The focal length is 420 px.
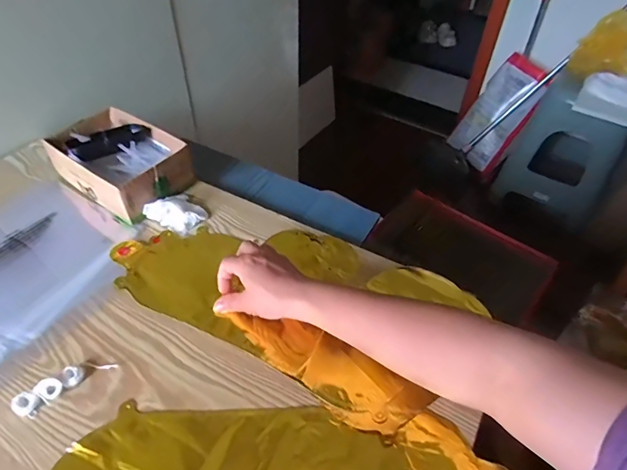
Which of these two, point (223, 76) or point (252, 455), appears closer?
point (252, 455)

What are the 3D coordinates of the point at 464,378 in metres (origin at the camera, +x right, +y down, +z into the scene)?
(0.132, 0.125, 0.370)

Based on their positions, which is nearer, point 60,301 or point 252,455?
point 252,455

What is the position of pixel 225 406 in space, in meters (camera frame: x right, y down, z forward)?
(-0.088, 0.173, 0.424)

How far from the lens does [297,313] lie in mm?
437

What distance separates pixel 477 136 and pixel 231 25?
3.759ft

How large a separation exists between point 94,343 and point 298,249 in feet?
0.86

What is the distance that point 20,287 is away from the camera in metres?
0.52

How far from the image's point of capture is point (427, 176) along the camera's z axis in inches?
82.41

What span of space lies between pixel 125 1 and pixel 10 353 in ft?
2.17

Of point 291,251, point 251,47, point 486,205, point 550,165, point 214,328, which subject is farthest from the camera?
point 486,205

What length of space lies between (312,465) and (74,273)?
1.235 ft

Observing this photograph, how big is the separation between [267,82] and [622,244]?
60.93 inches

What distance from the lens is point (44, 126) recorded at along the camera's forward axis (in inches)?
30.13

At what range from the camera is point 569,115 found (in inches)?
58.51

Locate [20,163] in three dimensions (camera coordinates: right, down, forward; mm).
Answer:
(-488, -119, 703)

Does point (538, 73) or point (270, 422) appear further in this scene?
point (538, 73)

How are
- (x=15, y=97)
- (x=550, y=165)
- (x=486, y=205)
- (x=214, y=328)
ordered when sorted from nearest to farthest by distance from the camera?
(x=214, y=328) → (x=15, y=97) → (x=550, y=165) → (x=486, y=205)

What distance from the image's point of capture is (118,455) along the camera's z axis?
39.1 centimetres

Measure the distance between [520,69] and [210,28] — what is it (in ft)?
4.35

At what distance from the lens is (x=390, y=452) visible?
397 millimetres

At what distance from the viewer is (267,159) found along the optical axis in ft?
5.66

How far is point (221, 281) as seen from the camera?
50.6 cm
